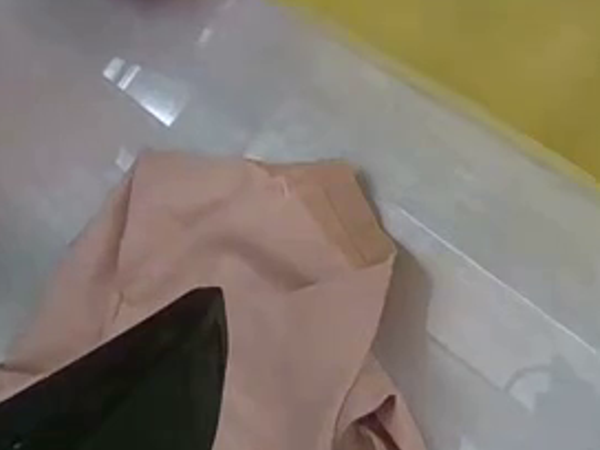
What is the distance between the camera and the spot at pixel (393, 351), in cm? Around 31.1 centimeters.
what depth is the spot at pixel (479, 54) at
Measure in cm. Around 31.8 centimeters.
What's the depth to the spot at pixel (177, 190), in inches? Around 13.4 inches.
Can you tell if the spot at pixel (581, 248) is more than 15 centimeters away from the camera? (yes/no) Yes.
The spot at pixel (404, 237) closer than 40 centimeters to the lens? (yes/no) Yes.
